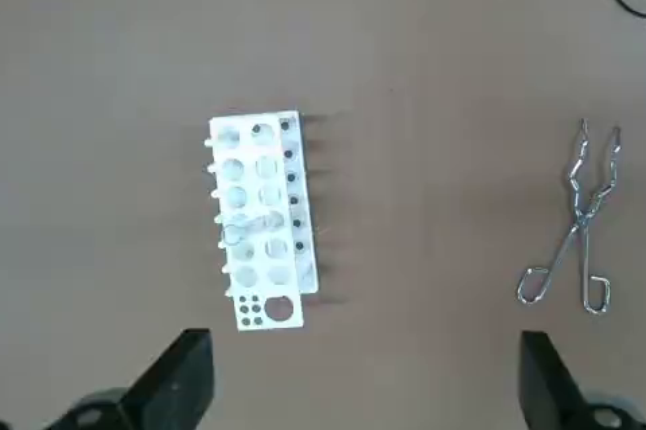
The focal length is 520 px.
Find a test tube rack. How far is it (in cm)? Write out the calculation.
Position in the image: (264, 222)
Opposite edges: (251, 114), (275, 327)
Size in the image = sqrt((275 - 251)**2 + (327 - 114)**2) = 214 px
Physical size ~ 22.4 cm
Distance from the camera = focal length * physical size / size in the image = 520 * 22.4 / 214 = 54.4 cm
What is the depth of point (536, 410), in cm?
12.2
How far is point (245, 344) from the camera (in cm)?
65.5
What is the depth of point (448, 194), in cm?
61.7
